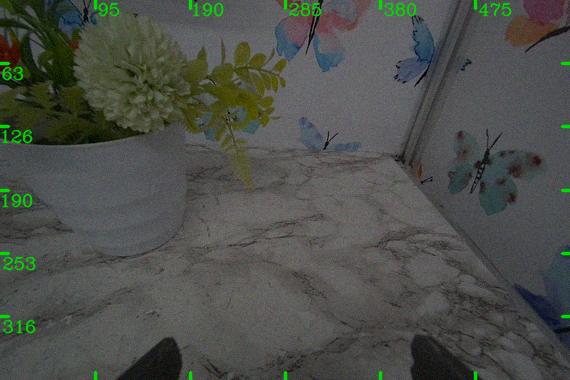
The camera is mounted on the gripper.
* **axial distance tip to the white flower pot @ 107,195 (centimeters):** 10.2
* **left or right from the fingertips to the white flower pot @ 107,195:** left
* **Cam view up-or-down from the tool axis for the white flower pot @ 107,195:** up
